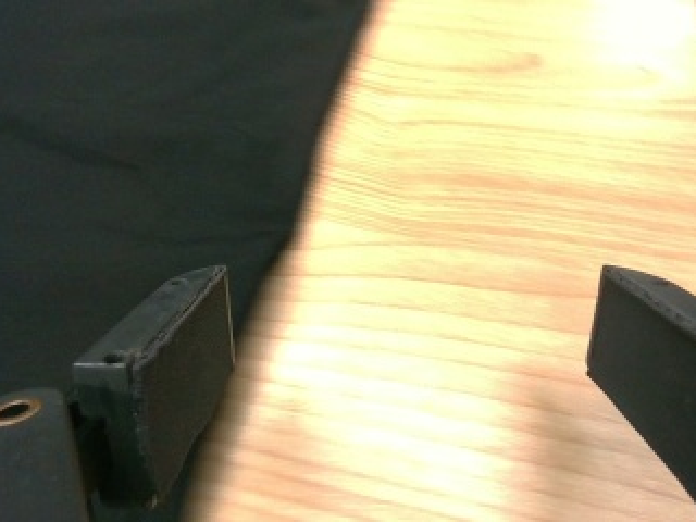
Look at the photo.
measured depth of pixel (x=416, y=101) = 18.1 cm
pixel (x=501, y=96) depth estimate = 17.8 cm
deeper object, pixel (x=516, y=159) vs pixel (x=129, y=96) = pixel (x=129, y=96)
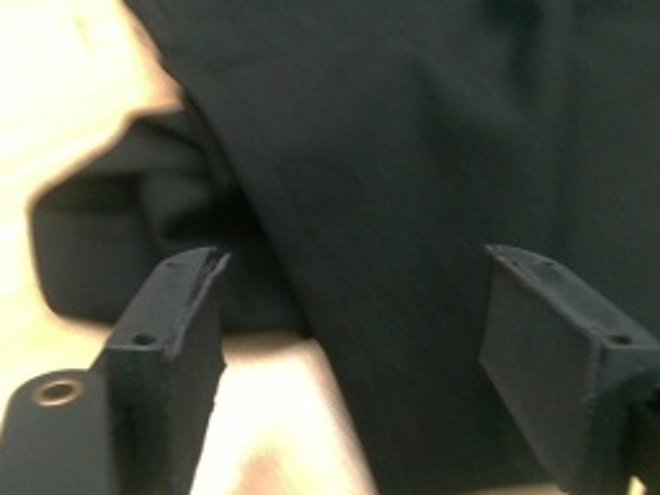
measured depth of pixel (x=225, y=210) = 17.3 cm
pixel (x=174, y=122) depth estimate = 19.2 cm
deeper object, pixel (x=473, y=50) vs pixel (x=550, y=447) = pixel (x=473, y=50)
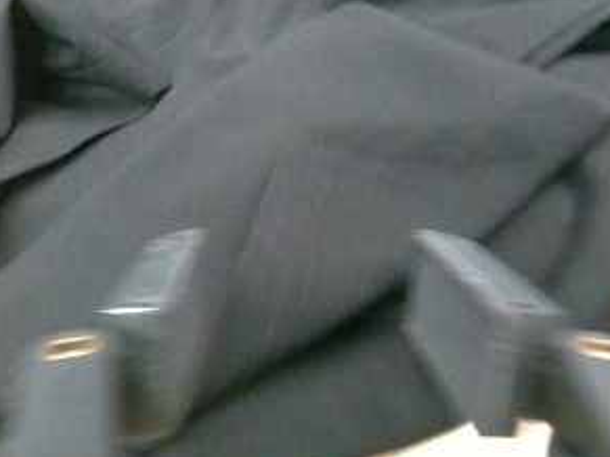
measured depth of pixel (x=61, y=185) = 17.6 cm
pixel (x=145, y=386) depth estimate = 6.8 cm
deeper object, pixel (x=107, y=256) vs pixel (x=393, y=74) = pixel (x=393, y=74)
